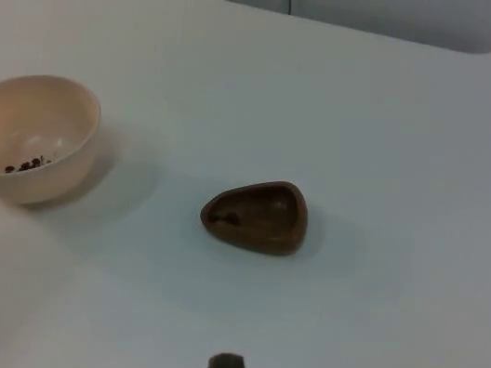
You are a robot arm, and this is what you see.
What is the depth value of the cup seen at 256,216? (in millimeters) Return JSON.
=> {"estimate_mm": 517}
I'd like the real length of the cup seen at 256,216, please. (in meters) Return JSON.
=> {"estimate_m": 0.095}
